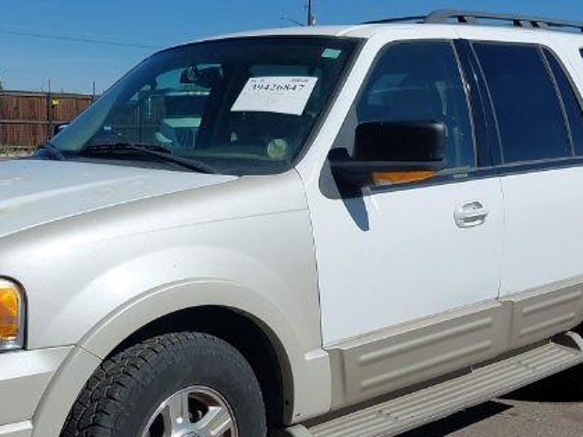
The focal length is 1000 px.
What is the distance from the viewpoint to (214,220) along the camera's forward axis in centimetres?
345

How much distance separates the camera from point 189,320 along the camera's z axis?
11.4ft

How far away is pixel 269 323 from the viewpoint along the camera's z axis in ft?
11.6

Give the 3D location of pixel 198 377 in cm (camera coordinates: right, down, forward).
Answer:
(-31, 53, 331)

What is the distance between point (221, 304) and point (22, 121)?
3715 centimetres

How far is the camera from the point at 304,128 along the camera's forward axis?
13.0ft

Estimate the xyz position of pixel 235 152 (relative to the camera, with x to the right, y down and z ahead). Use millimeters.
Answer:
(-224, -262, 4033)

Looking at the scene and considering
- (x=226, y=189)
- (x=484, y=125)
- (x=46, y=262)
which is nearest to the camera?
(x=46, y=262)

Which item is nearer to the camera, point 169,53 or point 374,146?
point 374,146

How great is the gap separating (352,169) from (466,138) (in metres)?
0.95

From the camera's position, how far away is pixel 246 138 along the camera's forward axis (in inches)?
161

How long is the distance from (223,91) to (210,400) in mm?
1526

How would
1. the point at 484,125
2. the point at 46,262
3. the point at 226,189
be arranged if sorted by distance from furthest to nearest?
the point at 484,125 → the point at 226,189 → the point at 46,262

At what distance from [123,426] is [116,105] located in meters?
2.12

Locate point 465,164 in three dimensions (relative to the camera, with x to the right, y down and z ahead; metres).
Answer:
(0.77, -0.23, 4.55)

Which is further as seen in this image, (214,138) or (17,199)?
(214,138)

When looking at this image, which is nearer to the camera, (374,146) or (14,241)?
(14,241)

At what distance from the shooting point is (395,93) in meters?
4.35

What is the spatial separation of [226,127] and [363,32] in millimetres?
715

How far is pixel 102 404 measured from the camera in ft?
9.97

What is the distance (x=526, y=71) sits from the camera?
5185 mm

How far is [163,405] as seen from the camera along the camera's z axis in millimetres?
3239

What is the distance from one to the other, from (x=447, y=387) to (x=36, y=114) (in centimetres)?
3662
